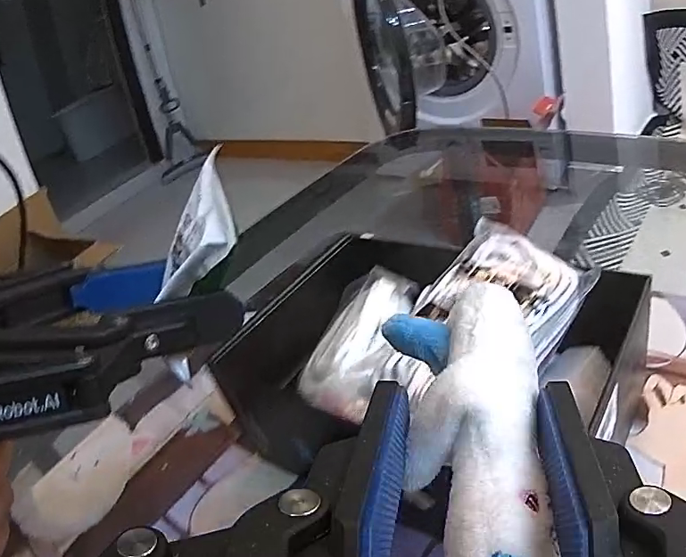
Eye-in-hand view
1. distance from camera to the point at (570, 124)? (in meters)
1.25 metres.
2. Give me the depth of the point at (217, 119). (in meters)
2.33 metres.
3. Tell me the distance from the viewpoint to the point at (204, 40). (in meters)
2.09 metres.
